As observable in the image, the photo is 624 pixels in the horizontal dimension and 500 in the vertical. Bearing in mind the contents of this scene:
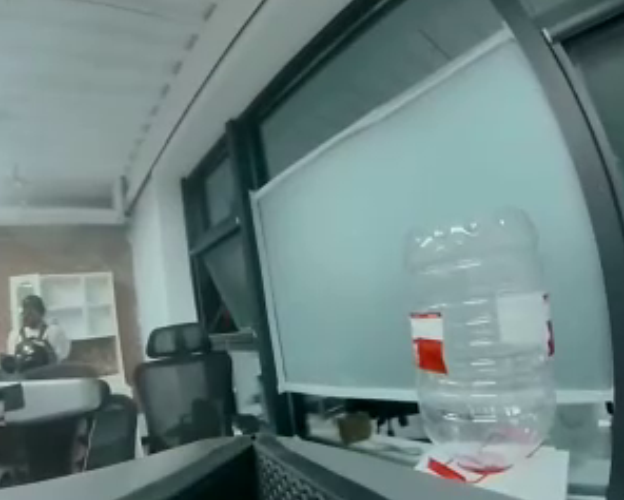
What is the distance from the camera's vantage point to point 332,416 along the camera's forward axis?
1736 millimetres

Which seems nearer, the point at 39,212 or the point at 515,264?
the point at 515,264

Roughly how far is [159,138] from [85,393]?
260.1 cm

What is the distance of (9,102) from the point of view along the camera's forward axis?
4.914ft

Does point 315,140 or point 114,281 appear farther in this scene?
point 114,281

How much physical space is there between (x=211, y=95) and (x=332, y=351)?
5.558ft

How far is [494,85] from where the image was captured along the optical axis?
1.01 m

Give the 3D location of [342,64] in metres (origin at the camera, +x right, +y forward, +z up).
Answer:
(0.179, 1.578, 0.973)

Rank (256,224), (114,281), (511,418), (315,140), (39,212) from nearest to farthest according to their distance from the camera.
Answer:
(511,418) < (315,140) < (256,224) < (39,212) < (114,281)

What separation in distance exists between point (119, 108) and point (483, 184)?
7.911ft

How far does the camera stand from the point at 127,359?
274.3cm

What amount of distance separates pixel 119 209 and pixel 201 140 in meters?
1.45

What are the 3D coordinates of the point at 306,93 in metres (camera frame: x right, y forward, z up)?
(-0.014, 1.777, 0.908)

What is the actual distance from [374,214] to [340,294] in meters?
0.41

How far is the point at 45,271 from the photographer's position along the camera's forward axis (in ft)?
8.09

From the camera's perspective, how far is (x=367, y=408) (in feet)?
5.86

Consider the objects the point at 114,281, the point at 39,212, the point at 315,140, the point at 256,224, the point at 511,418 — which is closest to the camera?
the point at 511,418

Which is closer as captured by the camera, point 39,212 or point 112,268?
point 39,212

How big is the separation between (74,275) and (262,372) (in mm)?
2224

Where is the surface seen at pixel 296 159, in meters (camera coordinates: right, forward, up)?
(-0.086, 1.854, 0.536)

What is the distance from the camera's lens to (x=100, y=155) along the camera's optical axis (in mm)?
2490

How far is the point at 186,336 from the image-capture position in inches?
60.66

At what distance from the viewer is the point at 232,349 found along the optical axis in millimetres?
2153
